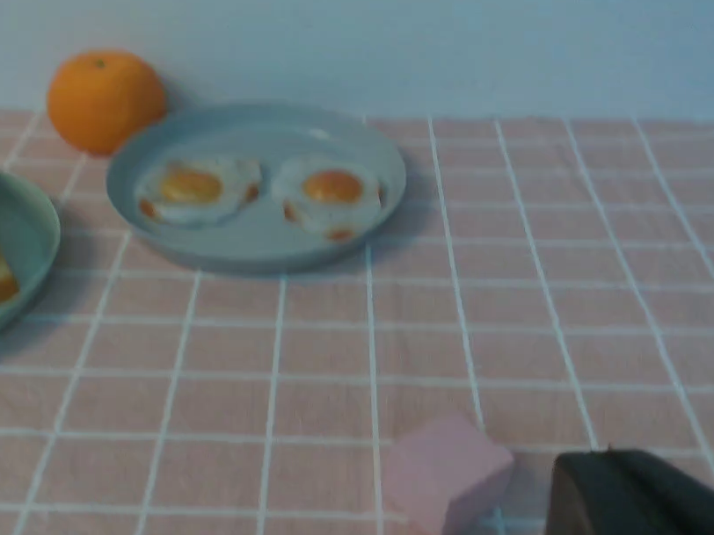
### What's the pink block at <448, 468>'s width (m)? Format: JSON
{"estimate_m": 0.043}

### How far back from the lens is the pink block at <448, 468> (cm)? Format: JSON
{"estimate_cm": 30.1}

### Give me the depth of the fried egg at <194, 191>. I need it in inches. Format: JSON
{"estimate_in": 19.9}

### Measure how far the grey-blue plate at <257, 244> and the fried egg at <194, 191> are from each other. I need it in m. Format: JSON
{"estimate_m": 0.063}

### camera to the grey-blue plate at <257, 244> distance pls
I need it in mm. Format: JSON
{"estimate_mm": 475}

